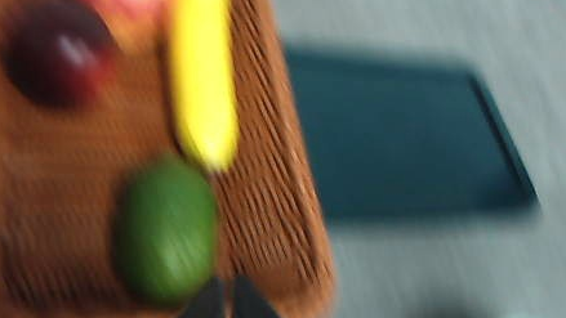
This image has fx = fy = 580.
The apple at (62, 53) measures 5.7 cm across.
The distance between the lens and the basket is 30.3 cm.
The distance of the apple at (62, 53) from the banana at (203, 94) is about 8.9 cm.
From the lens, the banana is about 36.3 cm away.
